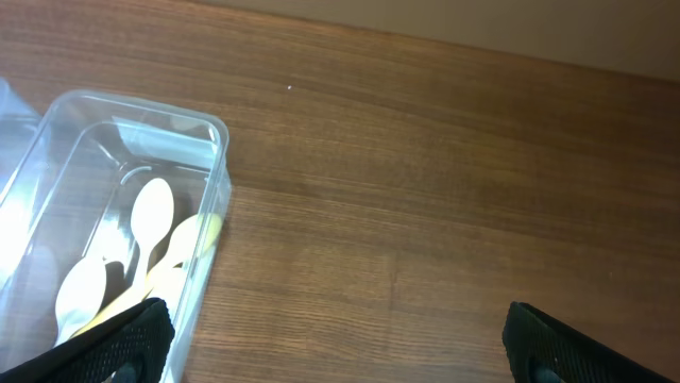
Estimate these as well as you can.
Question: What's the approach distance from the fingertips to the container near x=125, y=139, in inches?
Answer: 9.0 inches.

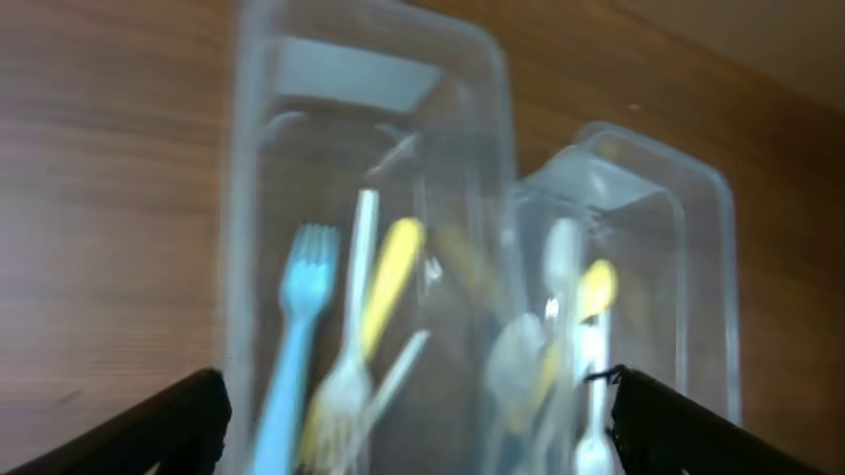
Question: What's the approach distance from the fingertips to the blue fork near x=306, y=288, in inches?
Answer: 6.1 inches.

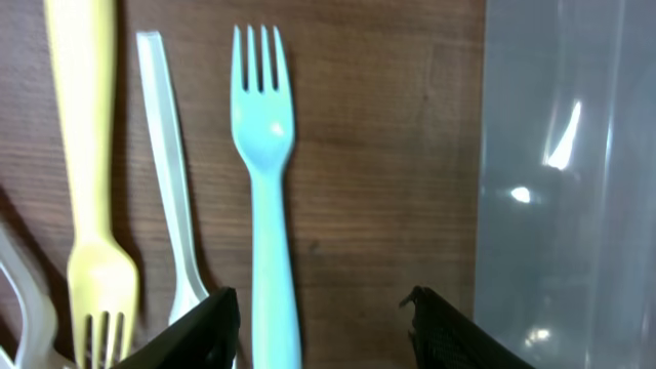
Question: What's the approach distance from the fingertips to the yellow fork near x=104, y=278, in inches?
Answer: 1.4 inches.

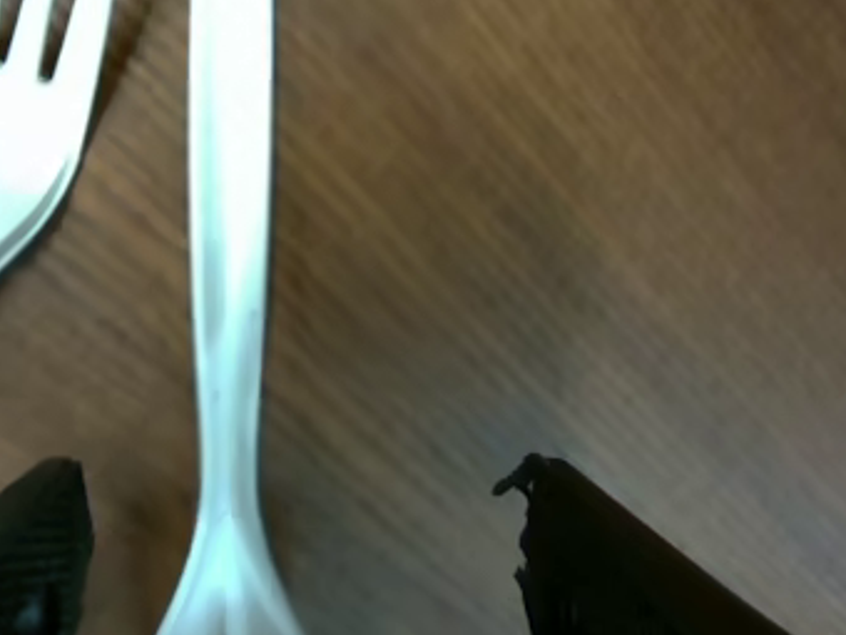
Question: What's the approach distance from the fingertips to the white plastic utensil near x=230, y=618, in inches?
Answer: 0.6 inches.

